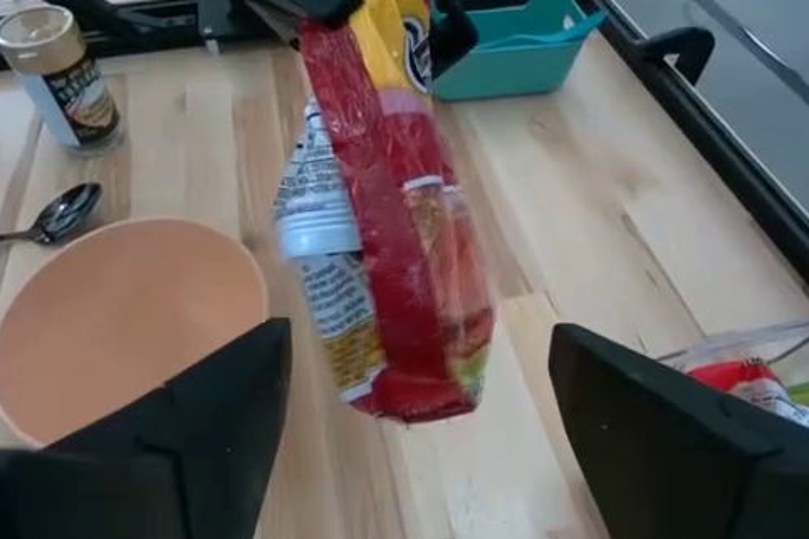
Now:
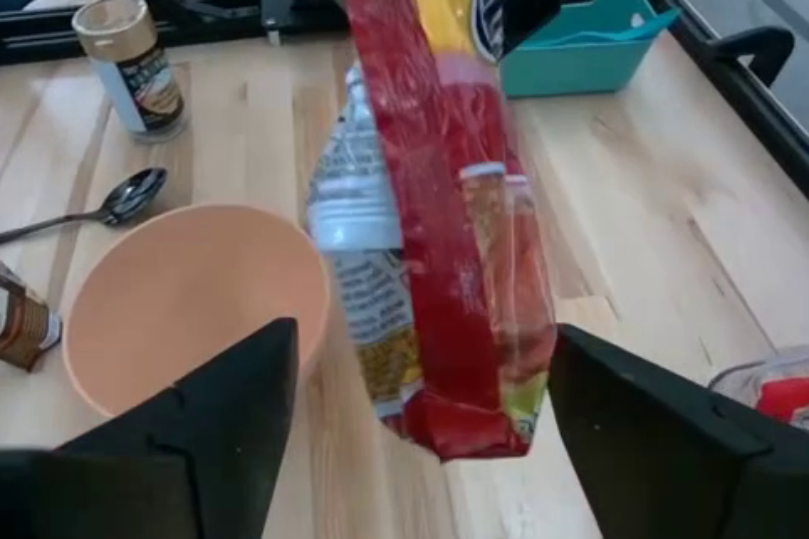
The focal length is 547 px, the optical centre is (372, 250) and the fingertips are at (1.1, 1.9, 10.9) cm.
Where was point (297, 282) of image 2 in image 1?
[236, 294]
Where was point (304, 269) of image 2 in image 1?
[241, 280]
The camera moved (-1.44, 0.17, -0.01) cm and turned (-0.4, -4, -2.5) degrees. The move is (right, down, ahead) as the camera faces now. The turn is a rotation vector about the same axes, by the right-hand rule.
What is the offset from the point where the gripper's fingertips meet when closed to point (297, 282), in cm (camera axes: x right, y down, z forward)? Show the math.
In image 1: (236, 294)
Lens distortion: small
Corrected for the turn = (236, 294) rotated by (0.4, 4, 2.5) degrees = (274, 284)
Shift in x = 274 - 297 = -23 px
Pixels from centre = 274 - 372 = -98 px
Depth = (focal length * move right - pixels from centre * move ahead) / shift = (547 * (-1.44) - (-98) * (-0.01)) / (-23) = (-787.68 - 0.98) / (-23) = -788.66 / (-23) = 34.3 cm
Right of the camera = (x - centre x) * depth / focal length = (297 - 372) * 34.3 / 547 = -4.7 cm
Down from the camera = (y - centre y) * depth / focal length = (282 - 250) * 34.3 / 547 = 2.0 cm
From the fingertips = (right, down, depth) - fingertips = (-4.7, 2.0, 34.3) - (1.1, 1.9, 10.9) = (-5.8, 0.1, 23.4) cm
If I closed now, would that point be between the fingertips? no
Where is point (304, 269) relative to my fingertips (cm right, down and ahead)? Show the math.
In image 1: (241, 280)
Lens distortion: small
Corrected for the turn = (241, 280) rotated by (0.4, 4, 2.5) degrees = (280, 271)
Shift in x = 280 - 304 = -24 px
Pixels from centre = 280 - 372 = -92 px
Depth = (focal length * move right - pixels from centre * move ahead) / shift = (547 * (-1.44) - (-92) * (-0.01)) / (-24) = (-787.68 - 0.92) / (-24) = -788.6 / (-24) = 32.9 cm
Right of the camera = (x - centre x) * depth / focal length = (304 - 372) * 32.9 / 547 = -4.1 cm
Down from the camera = (y - centre y) * depth / focal length = (269 - 250) * 32.9 / 547 = 1.1 cm
From the fingertips = (right, down, depth) - fingertips = (-4.1, 1.1, 32.9) - (1.1, 1.9, 10.9) = (-5.2, -0.8, 22.0) cm
If I closed now, would that point be between the fingertips? no
